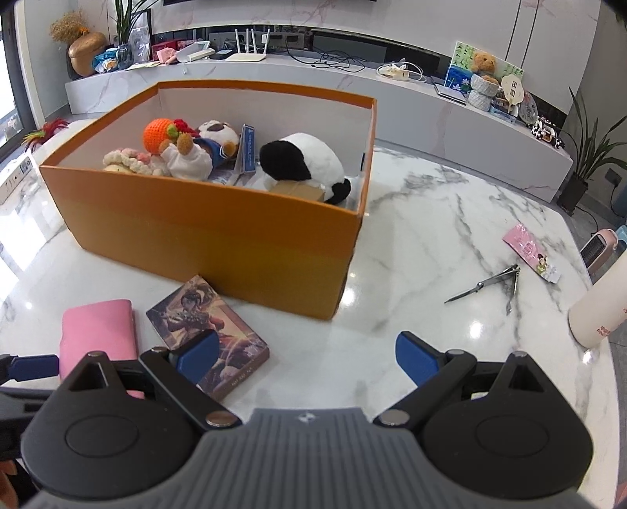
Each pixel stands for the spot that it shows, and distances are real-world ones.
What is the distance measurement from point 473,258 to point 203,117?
0.378 meters

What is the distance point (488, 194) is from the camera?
0.391 metres

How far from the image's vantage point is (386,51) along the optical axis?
1.175 meters

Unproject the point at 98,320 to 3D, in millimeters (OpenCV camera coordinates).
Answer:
(-170, 45, 189)

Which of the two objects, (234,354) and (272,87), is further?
(272,87)

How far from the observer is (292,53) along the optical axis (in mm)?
1260

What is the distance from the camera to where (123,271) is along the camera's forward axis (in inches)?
9.75

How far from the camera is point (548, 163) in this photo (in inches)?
41.51

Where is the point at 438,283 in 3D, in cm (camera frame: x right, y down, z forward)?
(12.9, 2.0, 27.2)

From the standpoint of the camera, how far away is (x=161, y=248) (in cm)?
21.2

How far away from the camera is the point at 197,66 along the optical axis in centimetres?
119.7

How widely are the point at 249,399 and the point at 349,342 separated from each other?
8.9 cm

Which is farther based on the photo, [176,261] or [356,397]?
[176,261]

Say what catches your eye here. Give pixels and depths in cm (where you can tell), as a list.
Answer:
- pink packet (529, 249): 31.7 cm
- cluttered counter (314, 74): 114.5 cm
- white bottle (600, 313)

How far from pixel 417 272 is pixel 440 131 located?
3.961ft

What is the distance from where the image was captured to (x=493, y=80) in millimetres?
962

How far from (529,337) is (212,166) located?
37.5cm
